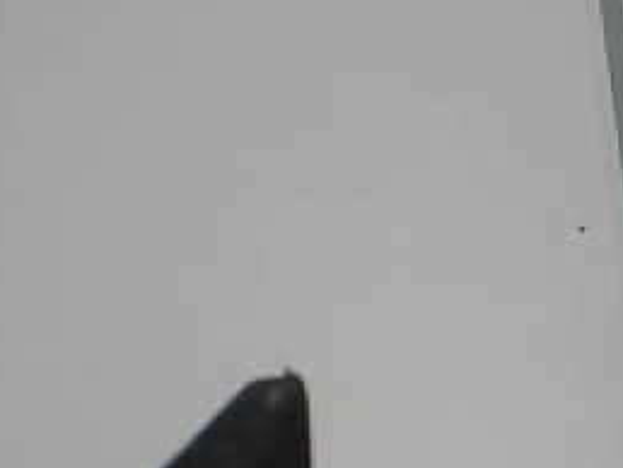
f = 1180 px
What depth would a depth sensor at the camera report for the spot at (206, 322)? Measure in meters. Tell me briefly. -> The camera is 0.411 m from the spot at (206, 322).
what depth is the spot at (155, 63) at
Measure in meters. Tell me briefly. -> Roughly 0.487 m from the viewpoint.
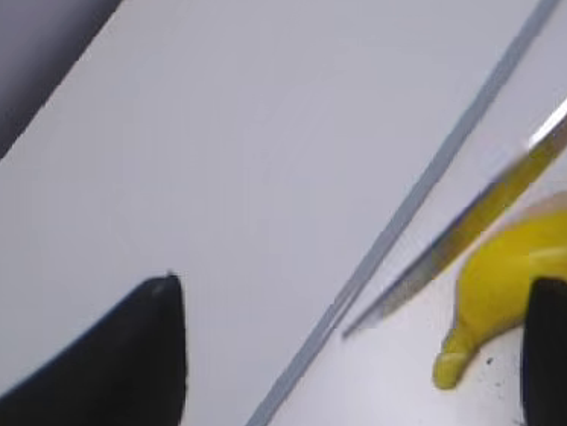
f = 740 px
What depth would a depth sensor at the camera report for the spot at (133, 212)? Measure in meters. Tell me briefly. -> The camera is 0.393 m from the spot at (133, 212).
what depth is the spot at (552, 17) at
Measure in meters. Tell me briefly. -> Roughly 0.321 m from the viewpoint.
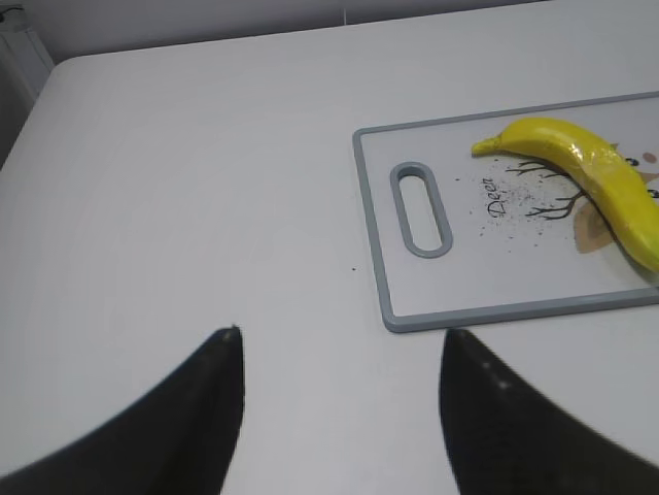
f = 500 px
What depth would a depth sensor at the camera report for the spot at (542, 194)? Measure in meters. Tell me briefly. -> The camera is 0.438 m from the spot at (542, 194).
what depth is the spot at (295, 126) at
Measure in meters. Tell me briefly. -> Roughly 0.531 m from the viewpoint.
